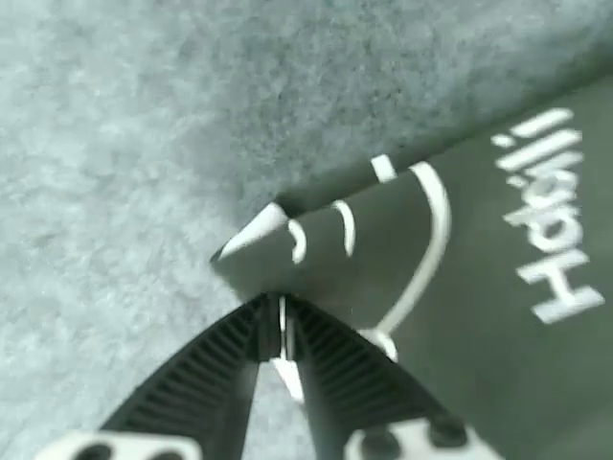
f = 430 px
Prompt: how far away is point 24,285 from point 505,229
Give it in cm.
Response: I'd say 16.1 cm.

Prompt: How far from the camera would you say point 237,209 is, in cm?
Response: 14.3 cm or so.

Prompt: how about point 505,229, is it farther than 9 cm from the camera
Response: Yes.

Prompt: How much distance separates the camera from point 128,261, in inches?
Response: The camera is 5.8 in from point 128,261.

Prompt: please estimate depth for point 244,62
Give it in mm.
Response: 130 mm or so.

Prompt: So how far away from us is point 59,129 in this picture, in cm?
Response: Depth: 13.7 cm.

